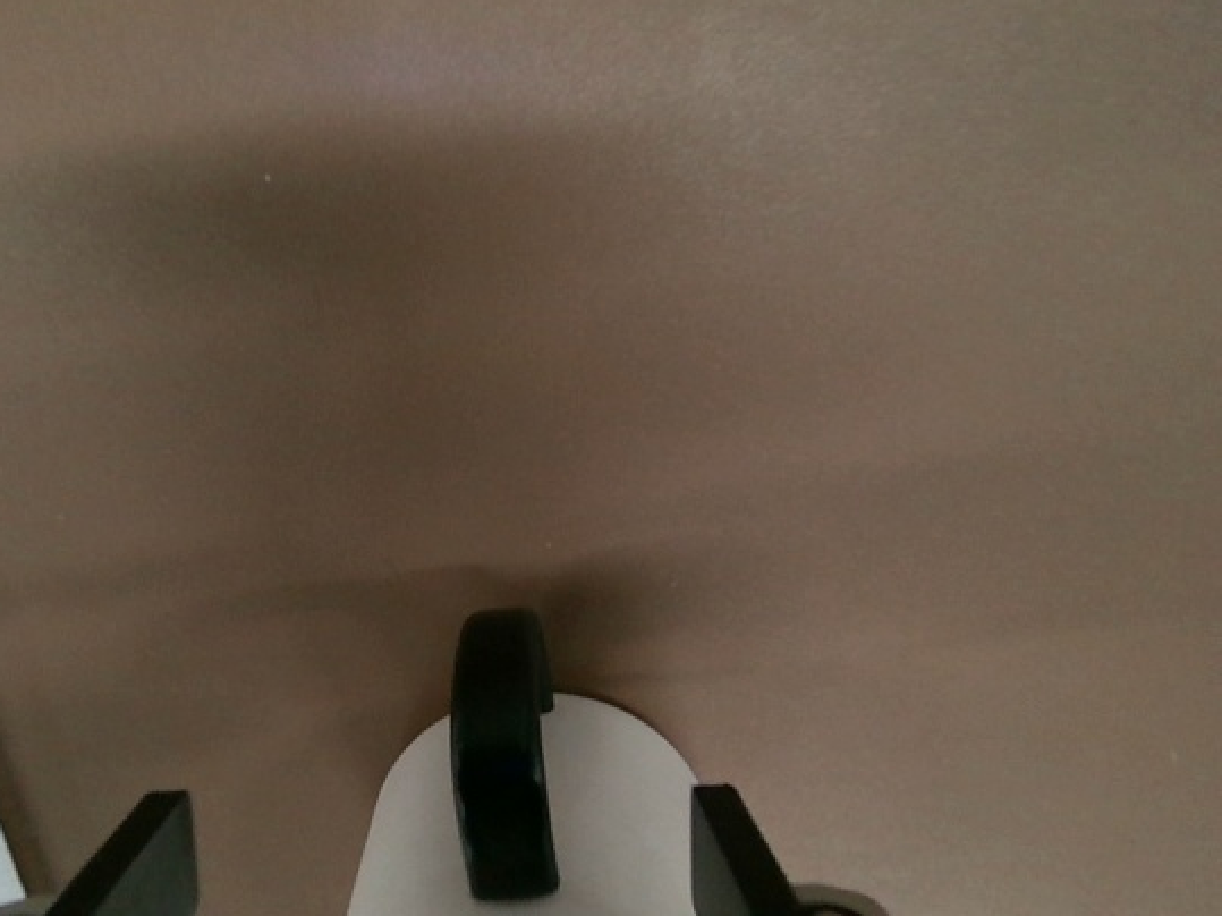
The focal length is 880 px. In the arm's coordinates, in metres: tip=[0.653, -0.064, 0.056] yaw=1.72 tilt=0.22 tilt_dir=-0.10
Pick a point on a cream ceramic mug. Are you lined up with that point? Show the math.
Cream ceramic mug: pixel (518, 876)
Spot straight below the gripper: (444, 803)
Error right in the image ~ 0.014 m
Error up in the image ~ -0.003 m
Image right, in the arm's axes = (cos(yaw), sin(yaw)) = (cos(1.72), sin(1.72)) = (-0.149, 0.989)
Image up, in the arm's axes = (-sin(yaw), cos(yaw)) = (-0.989, -0.149)
Move = error right * image right + error up * image up = 0.014 * (-0.149, 0.989) + (-0.003) * (-0.989, -0.149) = (0.001, 0.014) m
Goal = tip + move = (0.653, -0.064) + (0.001, 0.014) = (0.654, -0.050) m
Length of the move = sqrt(0.001**2 + 0.014**2) = 0.014 m
Lined up (within 0.02 m)? 0.014 < 0.02, so yes
